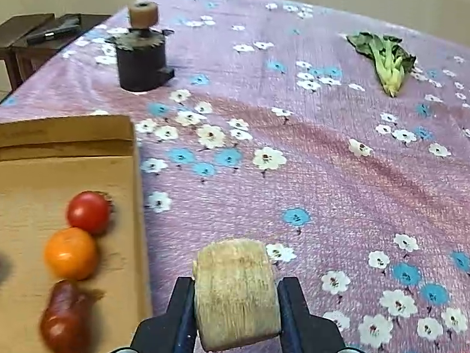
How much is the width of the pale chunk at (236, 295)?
about 24 millimeters
